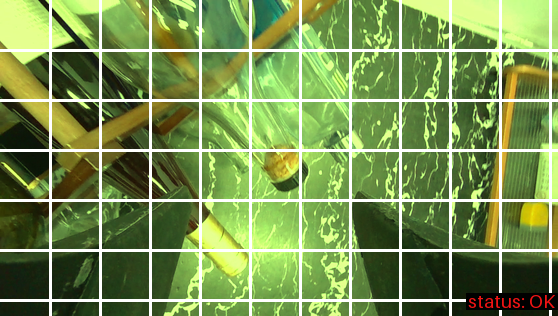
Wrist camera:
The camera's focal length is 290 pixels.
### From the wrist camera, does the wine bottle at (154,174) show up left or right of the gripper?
left

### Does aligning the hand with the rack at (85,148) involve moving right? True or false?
false

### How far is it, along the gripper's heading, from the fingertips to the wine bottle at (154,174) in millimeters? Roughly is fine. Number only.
52

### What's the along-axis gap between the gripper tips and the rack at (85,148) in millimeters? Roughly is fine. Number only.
9

